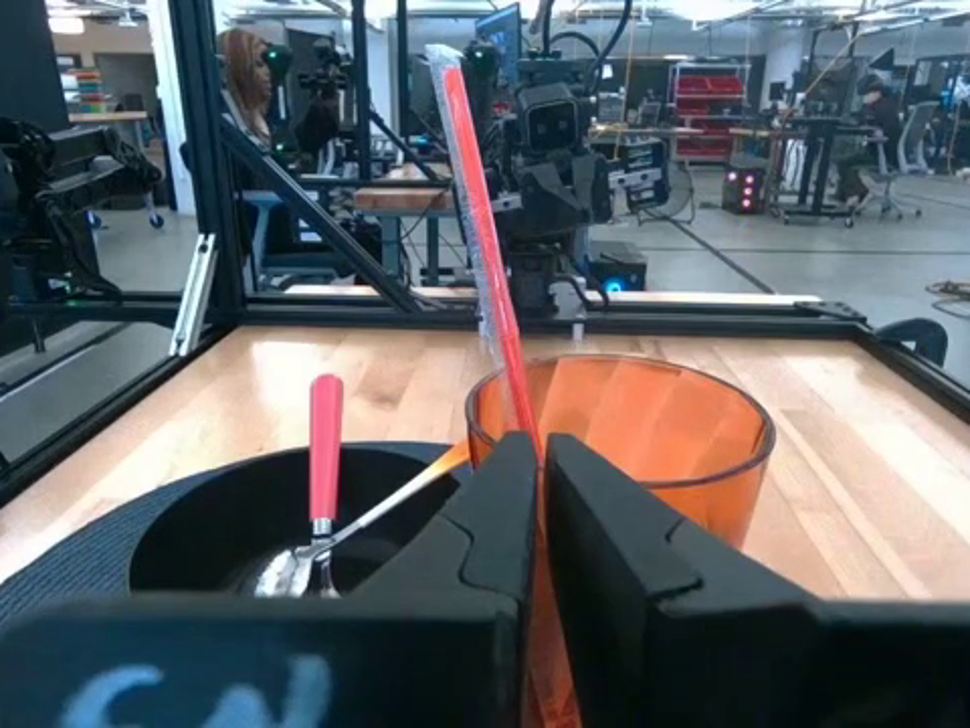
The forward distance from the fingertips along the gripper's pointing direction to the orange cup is 10.7 centimeters.
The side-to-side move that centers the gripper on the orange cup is 5.8 centimeters right.
